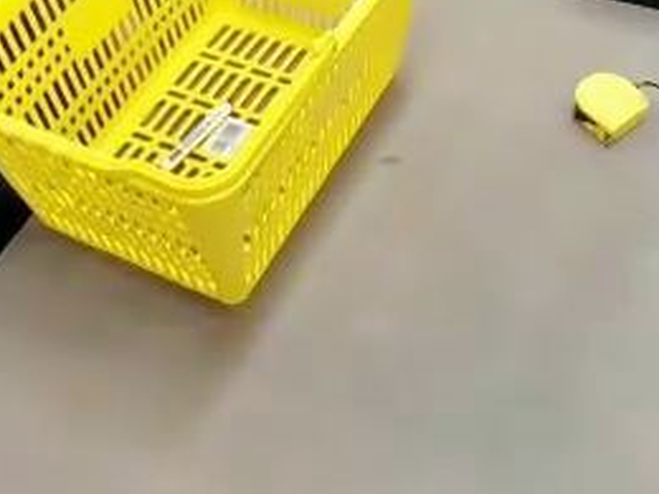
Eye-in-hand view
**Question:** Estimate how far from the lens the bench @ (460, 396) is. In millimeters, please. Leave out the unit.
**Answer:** 624

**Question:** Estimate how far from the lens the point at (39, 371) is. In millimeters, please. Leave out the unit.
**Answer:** 649

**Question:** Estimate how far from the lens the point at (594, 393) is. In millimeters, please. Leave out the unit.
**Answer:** 620

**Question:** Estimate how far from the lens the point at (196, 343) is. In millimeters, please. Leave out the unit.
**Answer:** 657

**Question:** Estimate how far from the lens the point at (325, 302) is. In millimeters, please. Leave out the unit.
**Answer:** 671

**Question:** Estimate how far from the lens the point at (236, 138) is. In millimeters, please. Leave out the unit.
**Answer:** 759

